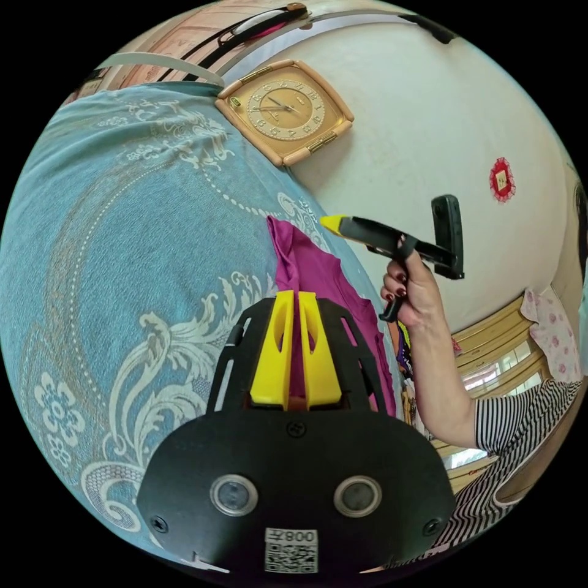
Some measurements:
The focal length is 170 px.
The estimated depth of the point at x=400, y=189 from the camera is 69.6cm.
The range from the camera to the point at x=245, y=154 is 39.5cm.
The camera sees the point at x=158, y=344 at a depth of 11.4cm.
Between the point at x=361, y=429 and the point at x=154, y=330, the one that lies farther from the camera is the point at x=154, y=330.
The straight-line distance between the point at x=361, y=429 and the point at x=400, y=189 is 103.9cm.
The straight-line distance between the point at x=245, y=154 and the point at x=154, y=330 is 54.1cm.
